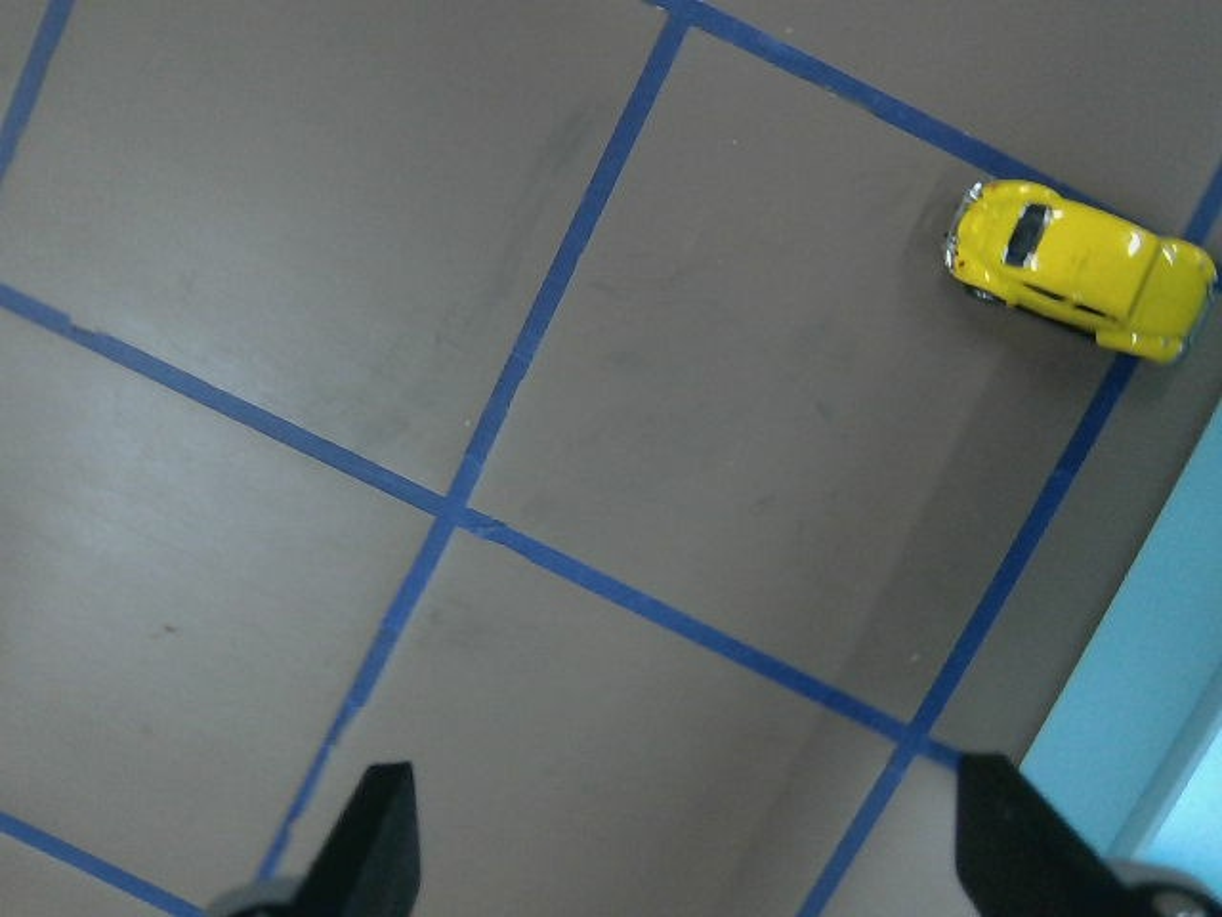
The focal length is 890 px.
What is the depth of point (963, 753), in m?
0.41
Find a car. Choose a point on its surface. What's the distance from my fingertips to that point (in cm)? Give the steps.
Where the fingertips would meet: pixel (680, 778), depth ~ 16.0 cm
Car: pixel (1024, 247), depth ~ 35.6 cm
Forward = object depth - fingertip depth = 35.6 - 16.0 = 19.6 cm
Right of the fingertips ~ 15.2 cm
Down from the fingertips ~ -14.2 cm
Total distance = sqrt(forward**2 + right**2 + down**2) = sqrt(19.6**2 + 15.2**2 + (-14.2)**2) = 28.6 cm
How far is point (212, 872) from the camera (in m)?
0.43
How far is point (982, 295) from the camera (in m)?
0.38
